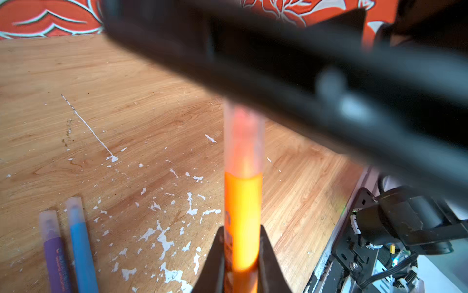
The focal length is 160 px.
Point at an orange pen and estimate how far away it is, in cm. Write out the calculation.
Pixel: (236, 177)
Endpoints: (225, 197), (261, 197)
Size in pixels = 261 − 225 = 36 px
Actual size ≈ 1.4 cm
Distance from the camera = focal length × actual size / size in pixels = 160 × 1.4 / 36 = 6.2 cm
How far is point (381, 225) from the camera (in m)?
0.29
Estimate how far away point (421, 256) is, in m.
0.35
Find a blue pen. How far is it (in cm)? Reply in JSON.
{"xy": [85, 272], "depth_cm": 19.3}
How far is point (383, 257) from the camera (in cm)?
32.6
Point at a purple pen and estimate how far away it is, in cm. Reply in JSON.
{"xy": [56, 259], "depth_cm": 19.2}
